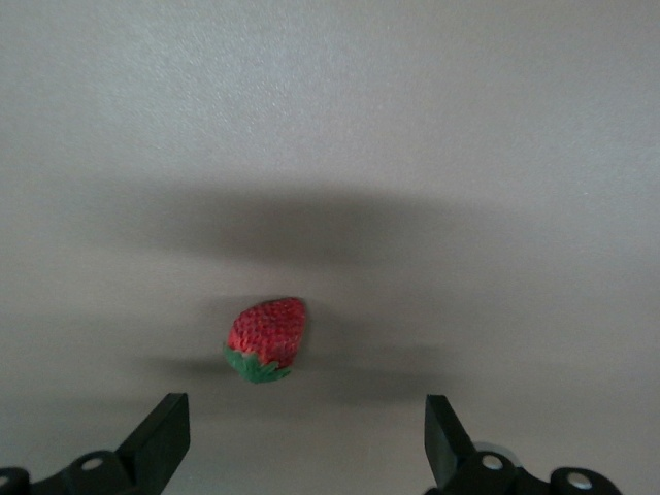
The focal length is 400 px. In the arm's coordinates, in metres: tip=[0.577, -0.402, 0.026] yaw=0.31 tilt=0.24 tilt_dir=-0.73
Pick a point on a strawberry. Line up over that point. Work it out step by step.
Strawberry: pixel (262, 344)
Spot straight below the gripper: (304, 362)
Offset right in the image ≈ -0.017 m
Offset up in the image ≈ 0.023 m
Image right, in the arm's axes = (cos(yaw), sin(yaw)) = (cos(0.31), sin(0.31)) = (0.952, 0.305)
Image up, in the arm's axes = (-sin(yaw), cos(yaw)) = (-0.305, 0.952)
Move = offset right · image right + offset up · image up = -0.017 · (0.952, 0.305) + 0.023 · (-0.305, 0.952) = (-0.023, 0.017) m
New position = tip + move = (0.577, -0.402) + (-0.023, 0.017) = (0.554, -0.385) m
Distance to move = √((-0.023)² + 0.017²) = 0.029 m
Already lined up (within 0.02 m)? 0.029 ≥ 0.02, so no
